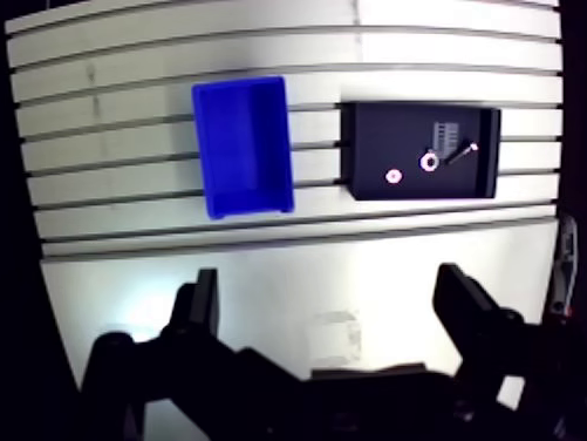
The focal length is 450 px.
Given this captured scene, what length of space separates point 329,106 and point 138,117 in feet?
0.806

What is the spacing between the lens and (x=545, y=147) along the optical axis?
1.985 feet

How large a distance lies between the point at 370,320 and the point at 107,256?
1.283 feet

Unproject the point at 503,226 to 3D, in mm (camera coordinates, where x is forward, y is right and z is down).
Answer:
(624, 316, 9)

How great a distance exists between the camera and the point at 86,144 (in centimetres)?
54.3

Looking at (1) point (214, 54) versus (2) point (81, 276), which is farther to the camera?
(2) point (81, 276)

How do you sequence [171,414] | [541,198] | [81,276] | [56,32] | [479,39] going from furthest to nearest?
[171,414] > [541,198] > [81,276] > [479,39] > [56,32]

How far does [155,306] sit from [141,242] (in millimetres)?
95

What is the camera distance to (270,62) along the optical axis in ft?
1.762

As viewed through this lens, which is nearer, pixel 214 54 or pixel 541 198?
pixel 214 54

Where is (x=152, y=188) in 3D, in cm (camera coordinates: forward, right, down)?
(57.1, -18.4, -4.3)

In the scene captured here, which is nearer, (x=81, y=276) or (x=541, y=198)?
(x=81, y=276)

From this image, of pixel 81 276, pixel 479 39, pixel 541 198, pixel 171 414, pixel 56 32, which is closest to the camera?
pixel 56 32

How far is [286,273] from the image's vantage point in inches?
24.16

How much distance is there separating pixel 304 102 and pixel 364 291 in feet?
0.902

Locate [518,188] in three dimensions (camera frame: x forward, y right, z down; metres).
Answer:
(0.620, 0.342, -0.049)

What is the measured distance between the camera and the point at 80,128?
538 millimetres

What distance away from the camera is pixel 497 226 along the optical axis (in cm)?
62.4

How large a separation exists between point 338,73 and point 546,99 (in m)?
0.328

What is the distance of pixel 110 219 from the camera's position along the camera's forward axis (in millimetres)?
578

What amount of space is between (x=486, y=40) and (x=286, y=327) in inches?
19.68

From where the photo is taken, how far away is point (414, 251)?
2.041ft

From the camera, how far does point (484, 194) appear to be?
1.930ft
